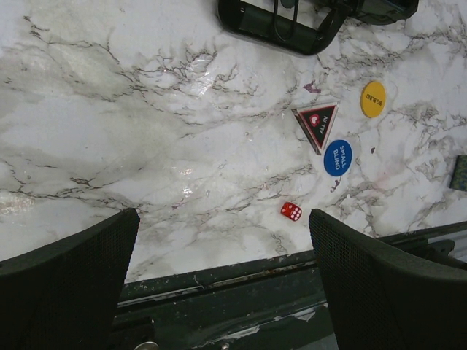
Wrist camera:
1. How far is it, along the gripper's heading, from the fingertips to the red triangle at (317, 125)?
18.7 centimeters
2. Left or right of the gripper: the red triangle at (317, 125)?
right
